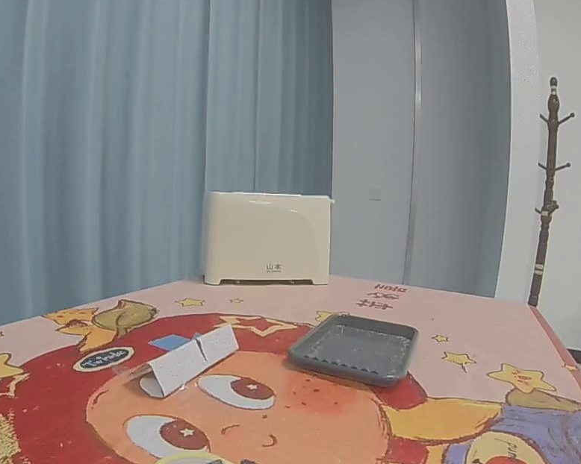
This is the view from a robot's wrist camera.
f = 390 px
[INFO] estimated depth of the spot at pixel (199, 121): 57.4 inches
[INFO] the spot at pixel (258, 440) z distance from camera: 8.9 inches
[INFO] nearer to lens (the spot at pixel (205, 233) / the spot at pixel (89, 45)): the spot at pixel (205, 233)
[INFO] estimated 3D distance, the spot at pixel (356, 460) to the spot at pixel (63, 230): 39.9 inches
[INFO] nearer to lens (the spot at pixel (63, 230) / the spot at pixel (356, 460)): the spot at pixel (356, 460)
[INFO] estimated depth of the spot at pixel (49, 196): 35.9 inches
